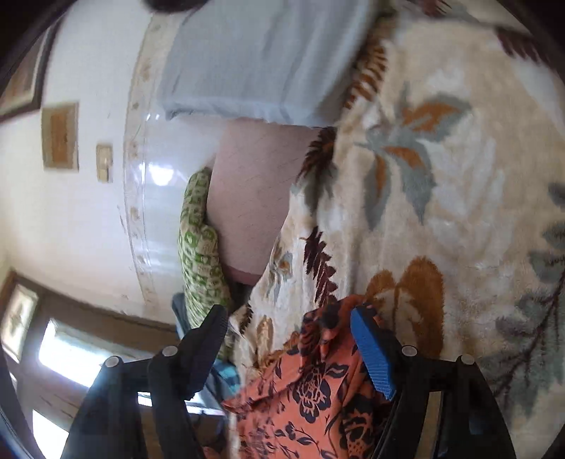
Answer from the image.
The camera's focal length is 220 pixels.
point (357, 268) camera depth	224 mm
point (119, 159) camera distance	607 mm
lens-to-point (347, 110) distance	242 mm
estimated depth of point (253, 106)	261 mm
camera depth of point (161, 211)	803 mm
